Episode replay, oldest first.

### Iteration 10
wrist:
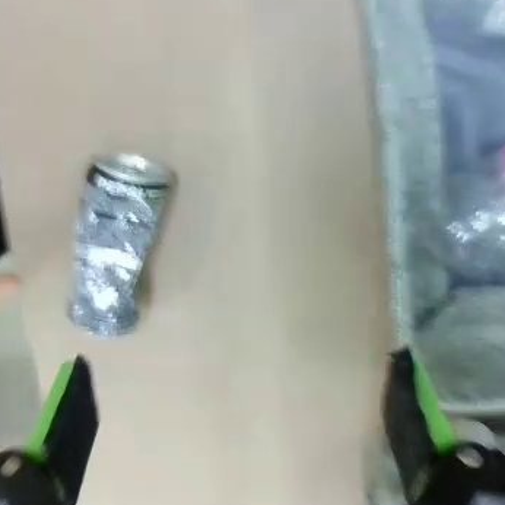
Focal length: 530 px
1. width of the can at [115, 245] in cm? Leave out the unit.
4.9

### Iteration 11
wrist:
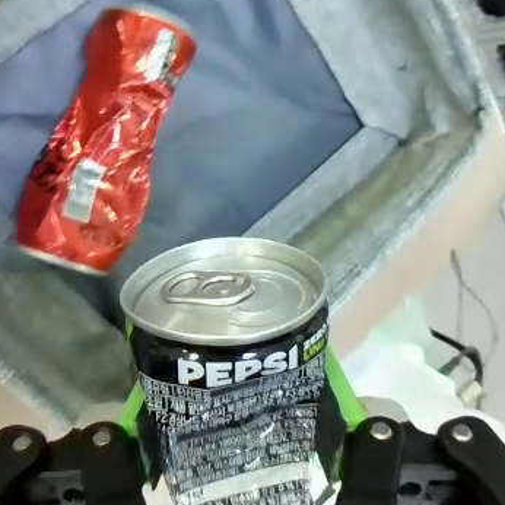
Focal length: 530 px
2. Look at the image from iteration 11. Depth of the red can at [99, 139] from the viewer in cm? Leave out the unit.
23.4
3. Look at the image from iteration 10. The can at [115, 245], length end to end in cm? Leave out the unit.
11.9
